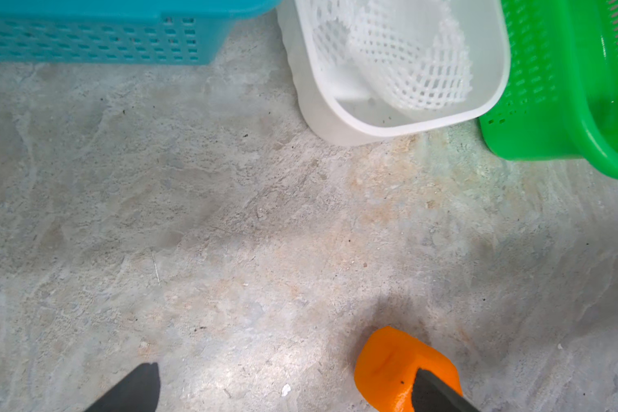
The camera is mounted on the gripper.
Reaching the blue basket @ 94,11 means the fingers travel 7.4cm left, 10.7cm up and 6.4cm forward.
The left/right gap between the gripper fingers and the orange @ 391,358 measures 7.5cm right.
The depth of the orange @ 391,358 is 20.0cm.
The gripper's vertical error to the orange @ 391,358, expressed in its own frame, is 8.9cm down.
